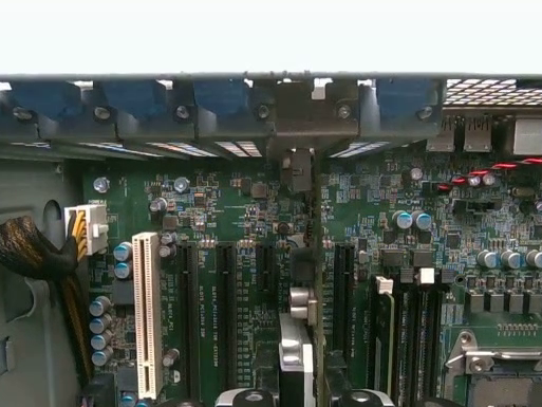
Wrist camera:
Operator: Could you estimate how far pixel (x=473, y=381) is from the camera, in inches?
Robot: Looks like 8.5 in.
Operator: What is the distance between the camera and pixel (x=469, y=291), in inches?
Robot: Pixel (x=469, y=291) sits about 8.5 in away.
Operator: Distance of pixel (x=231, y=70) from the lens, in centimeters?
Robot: Close to 6.6 cm.
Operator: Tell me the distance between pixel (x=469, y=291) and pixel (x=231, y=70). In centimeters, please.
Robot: They're about 19.9 cm apart.
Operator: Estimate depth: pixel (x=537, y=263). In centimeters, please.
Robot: It's roughly 21.0 cm from the lens.
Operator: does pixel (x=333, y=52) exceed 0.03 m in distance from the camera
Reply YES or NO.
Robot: YES
